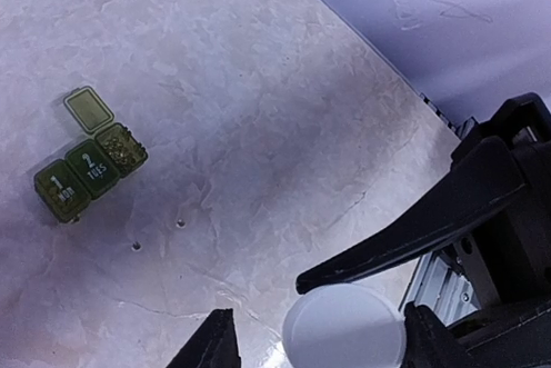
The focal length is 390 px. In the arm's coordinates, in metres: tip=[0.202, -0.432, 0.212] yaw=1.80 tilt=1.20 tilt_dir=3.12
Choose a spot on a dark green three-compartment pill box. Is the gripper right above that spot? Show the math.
Dark green three-compartment pill box: at (90, 166)
Going straight down, the gripper lands at: (320, 325)
Error right in the picture: about -0.082 m
Error up in the picture: about 0.120 m
Picture right, in the arm's axes = (cos(yaw), sin(yaw)) = (cos(1.80), sin(1.80)) = (-0.227, 0.974)
Picture up, in the arm's axes = (-sin(yaw), cos(yaw)) = (-0.974, -0.227)
Move = error right * picture right + error up * picture up = -0.082 * (-0.227, 0.974) + 0.120 * (-0.974, -0.227) = (-0.098, -0.107) m
Goal = tip + move = (0.202, -0.432) + (-0.098, -0.107) = (0.104, -0.539) m
Distance to move = sqrt((-0.098)^2 + (-0.107)^2) = 0.145 m
Lined up (within 0.02 m)? 0.145 >= 0.02, so no
